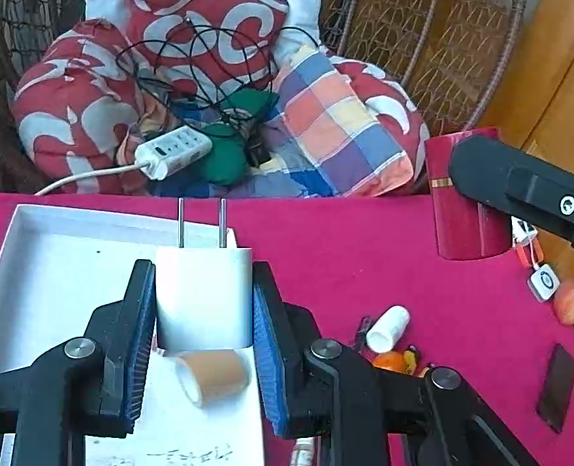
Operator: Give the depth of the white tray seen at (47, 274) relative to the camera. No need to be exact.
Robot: approx. 36cm
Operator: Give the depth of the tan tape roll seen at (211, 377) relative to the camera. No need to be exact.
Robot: approx. 33cm
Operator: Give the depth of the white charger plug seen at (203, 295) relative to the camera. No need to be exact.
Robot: approx. 10cm
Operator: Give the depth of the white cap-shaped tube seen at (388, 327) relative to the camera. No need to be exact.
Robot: approx. 45cm
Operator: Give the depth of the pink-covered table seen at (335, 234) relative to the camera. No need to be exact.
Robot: approx. 57cm
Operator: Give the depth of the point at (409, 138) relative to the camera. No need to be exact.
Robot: approx. 63cm
